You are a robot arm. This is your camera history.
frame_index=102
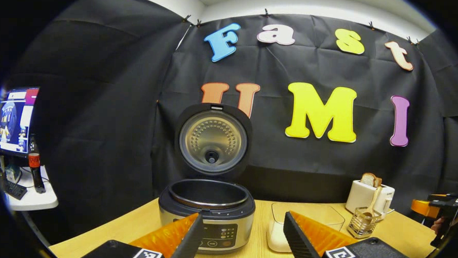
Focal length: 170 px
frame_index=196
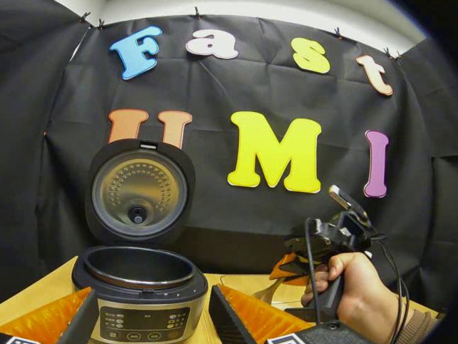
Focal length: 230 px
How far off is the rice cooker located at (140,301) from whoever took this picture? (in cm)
The depth is 20.7 centimetres.
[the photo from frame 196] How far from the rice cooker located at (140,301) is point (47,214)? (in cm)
~70.3 centimetres
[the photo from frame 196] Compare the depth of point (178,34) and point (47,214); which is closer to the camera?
Pretty sure it's point (47,214).
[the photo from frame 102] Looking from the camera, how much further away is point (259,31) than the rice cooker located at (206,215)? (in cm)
Estimated 58.4 centimetres.
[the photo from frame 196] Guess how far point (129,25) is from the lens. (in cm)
85.9 centimetres from the camera.
